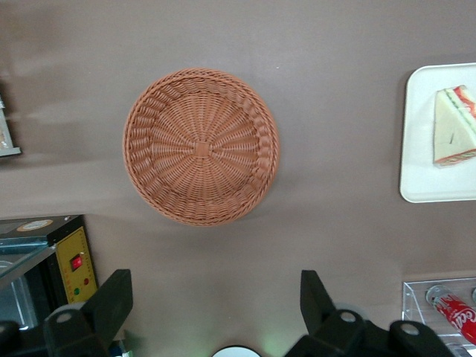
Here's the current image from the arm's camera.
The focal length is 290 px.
Is the basket at pixel x=201, y=143 still farther away than 30 cm along the line the tool tip is pointing?
Yep.
Looking at the gripper, is the basket at pixel x=201, y=143 off to its left or its right?
Left, I think.
What is the up/down distance the TCP must travel in the tool frame to align with the basket at pixel x=201, y=143?
6.1 cm up in the wrist view.
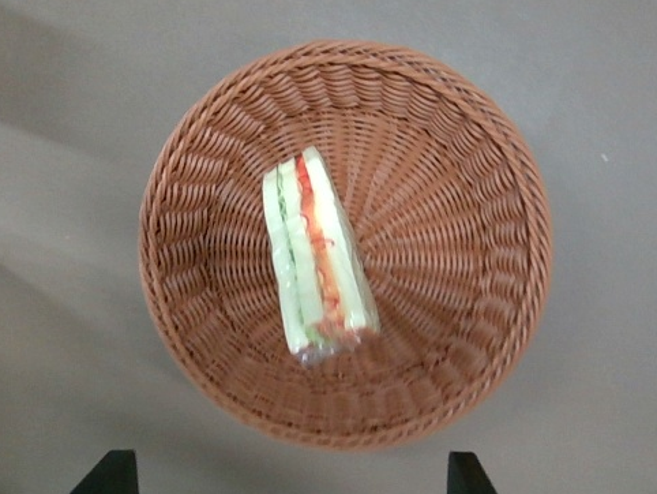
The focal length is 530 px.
Is the basket at pixel x=434, y=172 still farther away than 40 cm along the line the tool tip is pointing?
Nope.
Looking at the gripper, is the basket at pixel x=434, y=172 off to its left or its right?
Right, I think.
What is the up/down distance the TCP must travel in the tool frame to align with the basket at pixel x=434, y=172?
9.9 cm up in the wrist view.
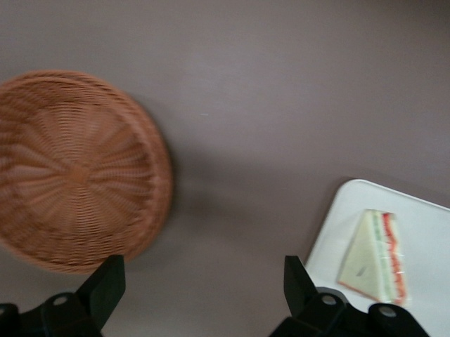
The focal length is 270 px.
Is the basket at pixel x=86, y=172 still farther away than 13 cm along the line the tool tip is pointing?
Yep.
Looking at the gripper, is the basket at pixel x=86, y=172 off to its left or its right?
Left, I think.
What is the up/down distance the TCP must travel in the tool frame to align with the basket at pixel x=86, y=172?
0.9 cm up in the wrist view.
